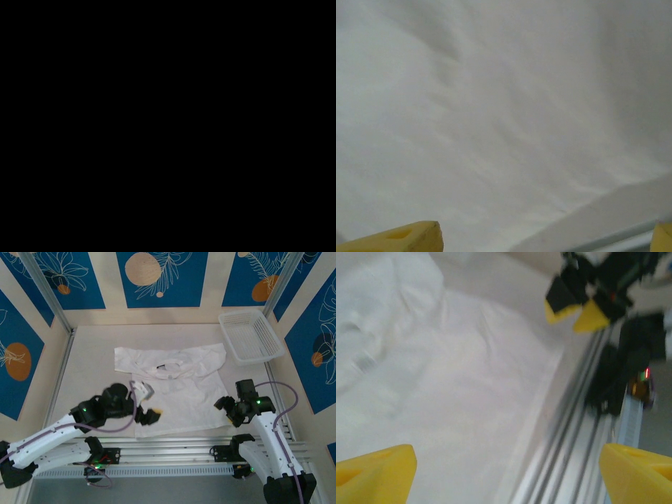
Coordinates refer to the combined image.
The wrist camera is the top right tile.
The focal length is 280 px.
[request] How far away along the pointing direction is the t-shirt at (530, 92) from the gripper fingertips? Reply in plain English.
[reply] The approach-axis offset between the TCP and the t-shirt at (530, 92) is 10.4 centimeters.
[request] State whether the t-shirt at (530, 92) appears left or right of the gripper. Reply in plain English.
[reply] To grasp the t-shirt at (530, 92), the jaws have to slide left.
